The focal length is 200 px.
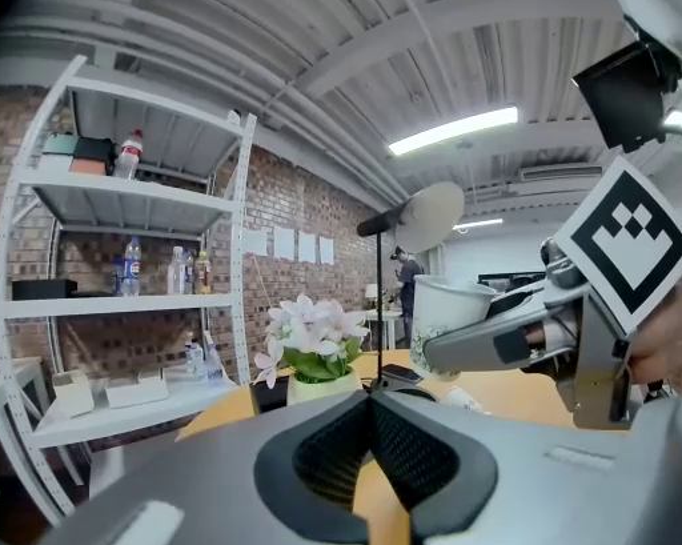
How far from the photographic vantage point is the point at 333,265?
226.3 cm

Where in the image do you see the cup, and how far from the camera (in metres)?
(454, 304), 0.129 metres

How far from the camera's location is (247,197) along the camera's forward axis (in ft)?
5.058

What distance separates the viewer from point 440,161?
2.272 m

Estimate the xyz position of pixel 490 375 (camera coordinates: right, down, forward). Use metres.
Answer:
(0.439, 0.299, 0.449)

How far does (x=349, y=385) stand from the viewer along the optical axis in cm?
26.7

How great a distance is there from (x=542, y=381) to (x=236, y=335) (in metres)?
1.097

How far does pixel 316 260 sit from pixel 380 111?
1777 mm

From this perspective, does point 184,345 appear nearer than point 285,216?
Yes

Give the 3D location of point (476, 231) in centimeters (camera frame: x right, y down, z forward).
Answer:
(316.3, -104.6, 411.7)

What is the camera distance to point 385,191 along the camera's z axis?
9.379 feet

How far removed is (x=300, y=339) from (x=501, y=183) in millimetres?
4108

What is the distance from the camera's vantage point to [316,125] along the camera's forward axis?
175.2cm

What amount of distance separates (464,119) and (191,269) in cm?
206.8

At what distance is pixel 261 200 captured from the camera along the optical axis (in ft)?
5.389

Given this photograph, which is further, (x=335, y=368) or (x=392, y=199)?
(x=392, y=199)

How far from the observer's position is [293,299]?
5.905 feet

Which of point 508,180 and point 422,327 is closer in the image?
point 422,327
